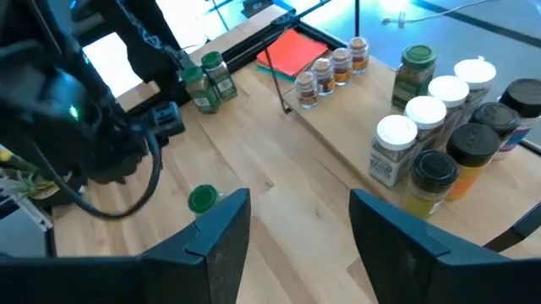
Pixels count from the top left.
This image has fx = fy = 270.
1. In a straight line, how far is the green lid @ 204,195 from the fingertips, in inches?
11.7
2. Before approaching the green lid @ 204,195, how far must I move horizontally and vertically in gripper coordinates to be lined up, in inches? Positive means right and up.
-4.4, -5.3
